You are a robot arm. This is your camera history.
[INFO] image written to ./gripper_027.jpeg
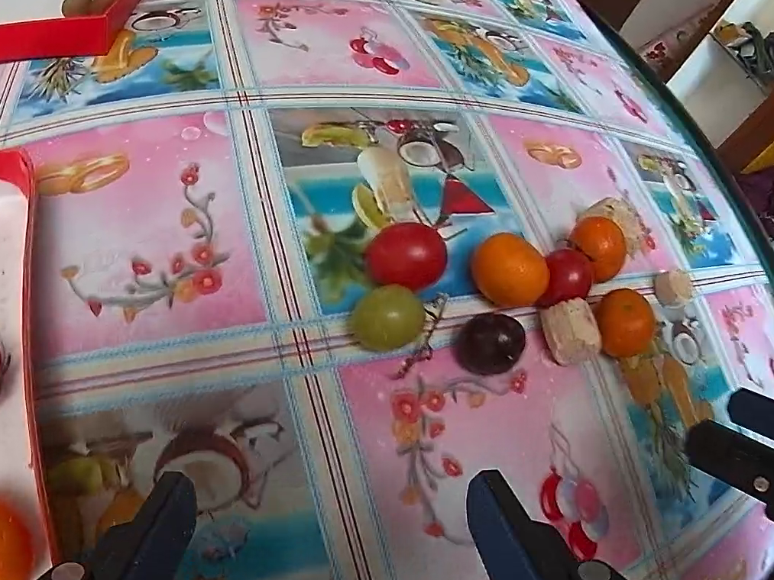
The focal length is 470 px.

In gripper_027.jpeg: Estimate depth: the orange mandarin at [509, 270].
7.4 inches
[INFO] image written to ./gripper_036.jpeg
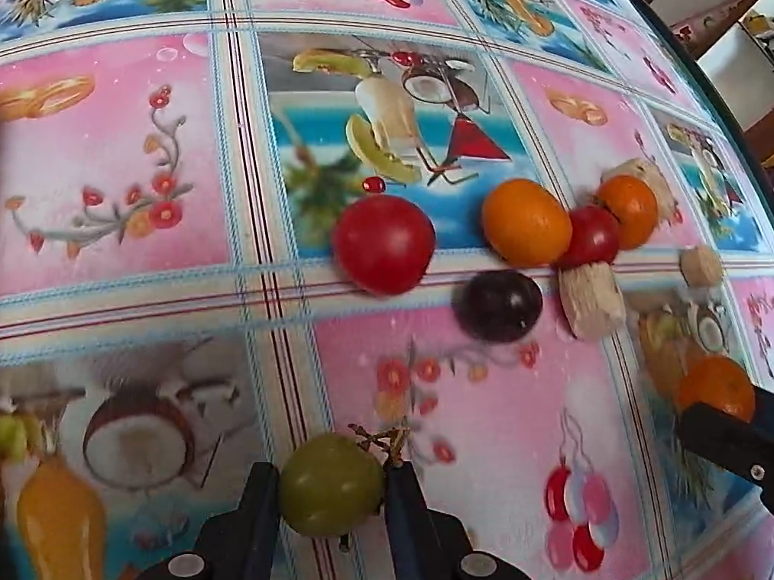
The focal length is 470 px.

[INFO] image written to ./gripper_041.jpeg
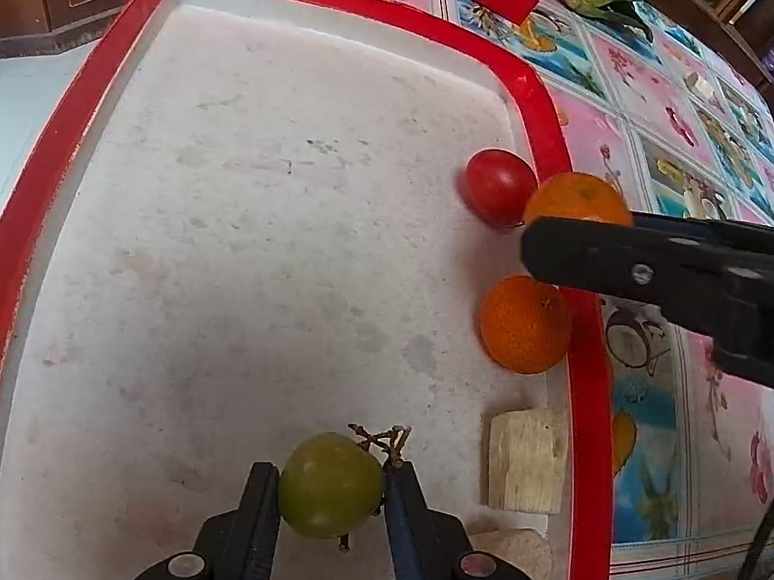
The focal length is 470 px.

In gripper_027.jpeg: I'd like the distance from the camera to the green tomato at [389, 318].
6.8 inches
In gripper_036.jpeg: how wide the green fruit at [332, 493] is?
1.1 inches
